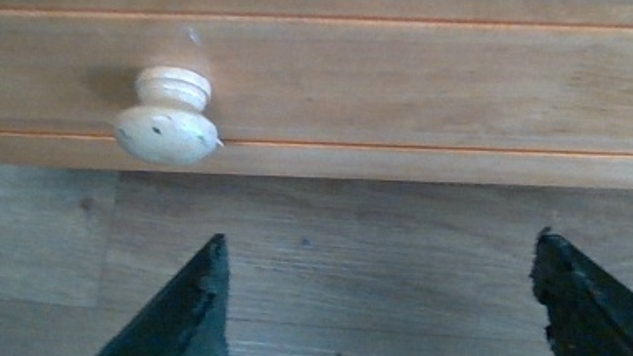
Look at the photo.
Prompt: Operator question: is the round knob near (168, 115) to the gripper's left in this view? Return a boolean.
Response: True

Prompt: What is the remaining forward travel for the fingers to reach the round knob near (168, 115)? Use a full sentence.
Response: The gripper's remaining advance to be level with the round knob near (168, 115) is 2.1 in.

